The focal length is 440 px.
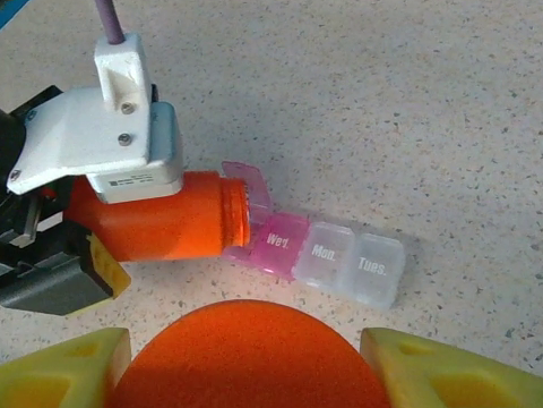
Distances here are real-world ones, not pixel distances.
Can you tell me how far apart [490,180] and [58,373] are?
27.9 cm

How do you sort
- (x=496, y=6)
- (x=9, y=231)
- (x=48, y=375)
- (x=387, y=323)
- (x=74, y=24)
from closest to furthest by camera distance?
(x=48, y=375)
(x=9, y=231)
(x=387, y=323)
(x=496, y=6)
(x=74, y=24)

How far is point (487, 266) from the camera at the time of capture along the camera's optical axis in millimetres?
260

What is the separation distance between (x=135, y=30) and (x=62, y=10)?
17.0cm

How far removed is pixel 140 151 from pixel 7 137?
6.8 centimetres

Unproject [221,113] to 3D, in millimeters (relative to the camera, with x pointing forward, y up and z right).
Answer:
(388, 80, -45)

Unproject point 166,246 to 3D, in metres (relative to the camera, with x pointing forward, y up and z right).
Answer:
(0.246, -0.024, -0.059)

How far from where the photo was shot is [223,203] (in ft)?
0.810

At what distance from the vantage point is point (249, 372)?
0.074 m

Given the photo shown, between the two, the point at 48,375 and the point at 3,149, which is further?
the point at 3,149

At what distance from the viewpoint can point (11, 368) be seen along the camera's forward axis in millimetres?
70

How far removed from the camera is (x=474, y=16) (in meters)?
0.363

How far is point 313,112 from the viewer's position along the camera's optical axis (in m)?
0.357

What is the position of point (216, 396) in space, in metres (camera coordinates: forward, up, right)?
(0.071, -0.031, -0.009)

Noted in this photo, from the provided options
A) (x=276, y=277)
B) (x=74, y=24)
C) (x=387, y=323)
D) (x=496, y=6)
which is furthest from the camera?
(x=74, y=24)

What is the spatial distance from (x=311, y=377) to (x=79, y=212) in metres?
0.189

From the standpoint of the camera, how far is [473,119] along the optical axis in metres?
0.313

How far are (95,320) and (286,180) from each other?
0.563ft

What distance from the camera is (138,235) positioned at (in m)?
0.239

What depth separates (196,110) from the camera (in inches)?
15.73

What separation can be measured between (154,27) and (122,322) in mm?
342

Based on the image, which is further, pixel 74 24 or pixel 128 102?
pixel 74 24

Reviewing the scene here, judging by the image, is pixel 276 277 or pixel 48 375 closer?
pixel 48 375
